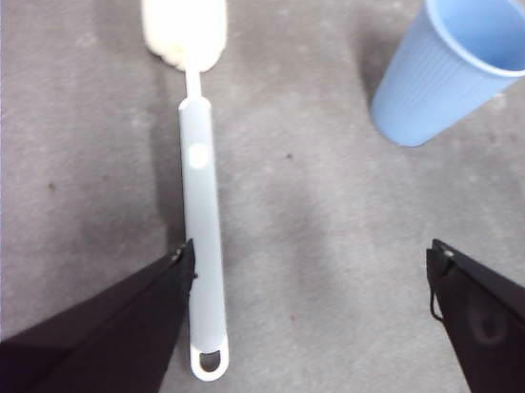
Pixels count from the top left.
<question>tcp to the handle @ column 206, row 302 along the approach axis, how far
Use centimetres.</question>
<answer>about 7.6 centimetres</answer>
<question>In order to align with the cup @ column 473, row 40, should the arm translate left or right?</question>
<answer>right</answer>
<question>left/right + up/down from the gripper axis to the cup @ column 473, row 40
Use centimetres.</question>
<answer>right: 11.6 centimetres; up: 4.9 centimetres</answer>
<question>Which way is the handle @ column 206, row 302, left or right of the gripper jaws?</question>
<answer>left</answer>
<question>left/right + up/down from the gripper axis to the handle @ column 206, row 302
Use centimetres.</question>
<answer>left: 5.6 centimetres; down: 7.6 centimetres</answer>
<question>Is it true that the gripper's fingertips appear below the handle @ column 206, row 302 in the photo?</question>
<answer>no</answer>
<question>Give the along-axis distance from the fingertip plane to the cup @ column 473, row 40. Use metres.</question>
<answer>about 0.210 metres</answer>
